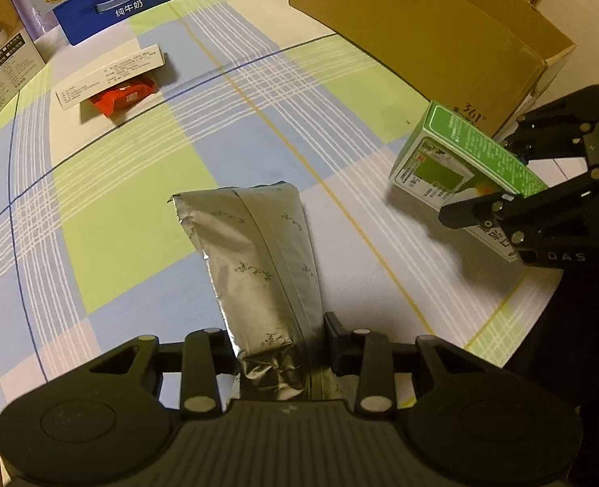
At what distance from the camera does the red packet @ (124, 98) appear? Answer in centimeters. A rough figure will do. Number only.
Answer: 24
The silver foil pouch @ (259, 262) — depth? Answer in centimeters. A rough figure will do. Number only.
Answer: 12
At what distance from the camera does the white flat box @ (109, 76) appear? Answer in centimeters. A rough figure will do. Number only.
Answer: 22
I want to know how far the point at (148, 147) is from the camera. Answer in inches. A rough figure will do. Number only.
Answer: 10
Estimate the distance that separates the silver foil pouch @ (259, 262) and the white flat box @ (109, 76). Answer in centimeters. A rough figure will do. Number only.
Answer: 27
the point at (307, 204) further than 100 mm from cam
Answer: Yes
